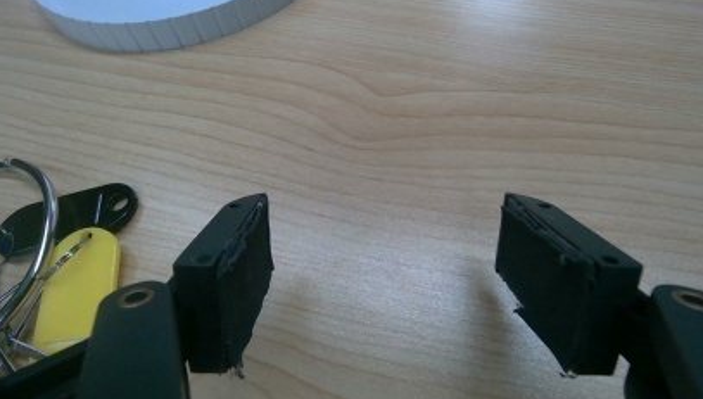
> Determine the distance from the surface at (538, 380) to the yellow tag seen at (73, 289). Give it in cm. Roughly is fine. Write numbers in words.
fourteen centimetres
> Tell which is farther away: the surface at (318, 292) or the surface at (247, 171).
the surface at (247, 171)
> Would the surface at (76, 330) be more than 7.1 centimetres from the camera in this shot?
yep
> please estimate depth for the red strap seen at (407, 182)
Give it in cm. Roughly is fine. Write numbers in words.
no red strap in this image
